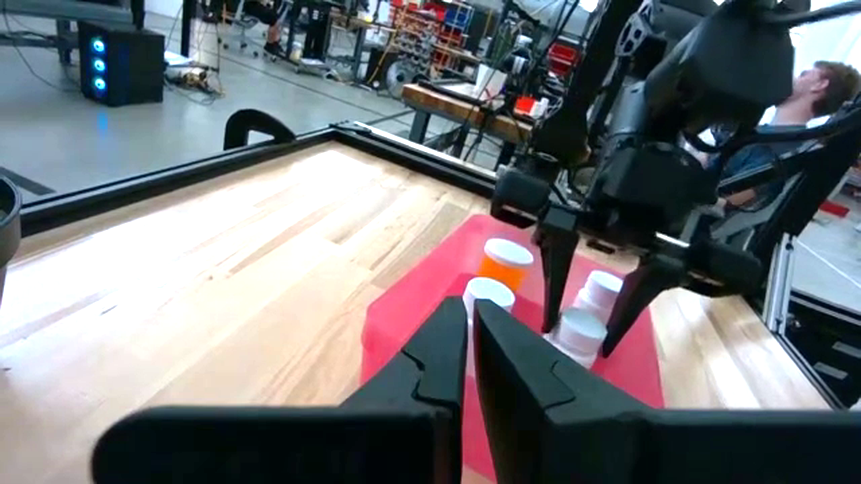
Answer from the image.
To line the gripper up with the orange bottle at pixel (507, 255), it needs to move 5.4 centimetres right.
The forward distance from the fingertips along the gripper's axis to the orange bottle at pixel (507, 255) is 26.3 centimetres.
